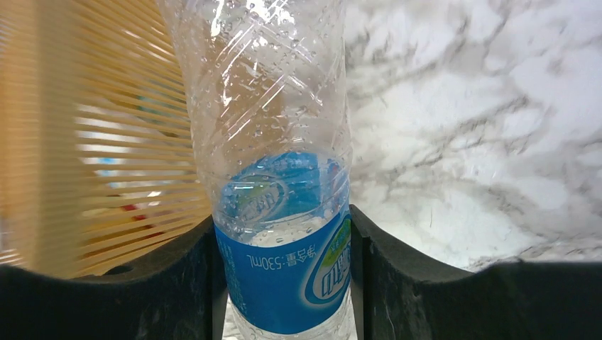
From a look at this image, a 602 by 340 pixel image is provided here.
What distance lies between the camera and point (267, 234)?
102 millimetres

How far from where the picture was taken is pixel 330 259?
10.9 centimetres

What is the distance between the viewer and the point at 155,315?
0.062 meters

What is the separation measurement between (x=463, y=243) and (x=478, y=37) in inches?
8.56

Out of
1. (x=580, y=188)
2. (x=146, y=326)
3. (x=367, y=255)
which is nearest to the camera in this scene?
(x=146, y=326)

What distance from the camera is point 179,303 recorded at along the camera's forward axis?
7.4 cm

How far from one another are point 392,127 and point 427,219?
0.361 feet

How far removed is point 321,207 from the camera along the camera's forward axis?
10.7cm

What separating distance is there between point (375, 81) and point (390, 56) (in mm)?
32

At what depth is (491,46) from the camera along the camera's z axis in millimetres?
314

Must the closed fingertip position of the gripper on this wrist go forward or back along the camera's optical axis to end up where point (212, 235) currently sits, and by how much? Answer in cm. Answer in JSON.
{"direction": "back", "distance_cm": 4.1}

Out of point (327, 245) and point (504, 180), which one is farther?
point (504, 180)

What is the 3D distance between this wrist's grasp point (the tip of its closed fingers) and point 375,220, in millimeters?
228

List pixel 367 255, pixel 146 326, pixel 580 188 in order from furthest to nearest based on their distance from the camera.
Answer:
pixel 580 188
pixel 367 255
pixel 146 326

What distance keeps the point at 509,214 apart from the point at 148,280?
347 millimetres

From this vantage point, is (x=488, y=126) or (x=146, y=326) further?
(x=488, y=126)

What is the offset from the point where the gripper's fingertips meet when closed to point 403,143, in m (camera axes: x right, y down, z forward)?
(0.119, -0.050, 0.195)

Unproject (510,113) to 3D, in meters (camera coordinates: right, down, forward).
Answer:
(0.210, -0.059, 0.309)

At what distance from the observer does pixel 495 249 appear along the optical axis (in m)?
0.315

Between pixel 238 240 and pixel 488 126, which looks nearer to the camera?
pixel 238 240

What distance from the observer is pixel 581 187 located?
0.290 meters

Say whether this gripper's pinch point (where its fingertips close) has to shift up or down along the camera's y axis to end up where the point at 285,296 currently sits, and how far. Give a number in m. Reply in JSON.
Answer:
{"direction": "down", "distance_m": 0.024}

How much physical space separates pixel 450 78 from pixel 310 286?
0.997 ft

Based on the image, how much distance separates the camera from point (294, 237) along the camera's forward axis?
0.101m

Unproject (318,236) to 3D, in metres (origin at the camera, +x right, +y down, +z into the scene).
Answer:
(0.005, 0.022, 0.103)

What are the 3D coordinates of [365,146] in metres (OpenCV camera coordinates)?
(0.072, -0.030, 0.358)

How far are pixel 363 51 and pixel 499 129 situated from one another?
0.169 m
